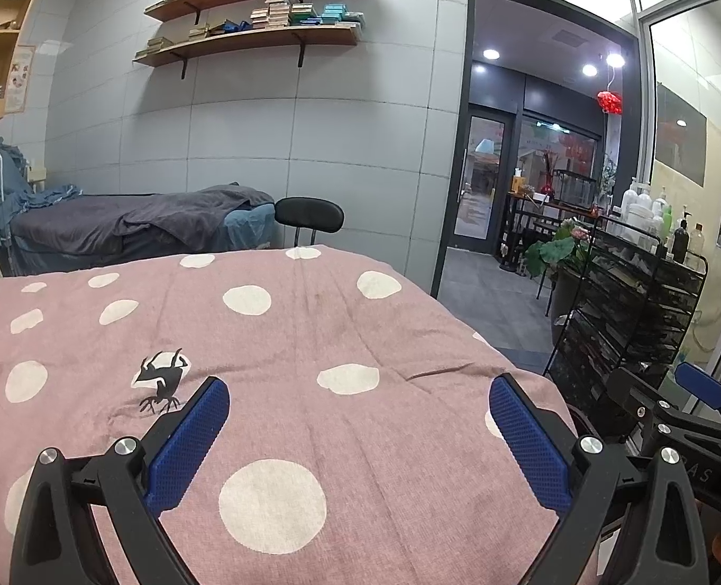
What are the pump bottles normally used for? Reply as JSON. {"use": "dispensing liquids such as soap or lotion"}
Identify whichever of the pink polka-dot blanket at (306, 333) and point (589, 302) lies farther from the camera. point (589, 302)
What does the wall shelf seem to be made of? The wall shelf seems to be made of wood.
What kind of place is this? An indoor room with beds, possibly a salon
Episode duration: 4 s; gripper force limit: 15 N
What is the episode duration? 4 s
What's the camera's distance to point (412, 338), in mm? ~386 mm
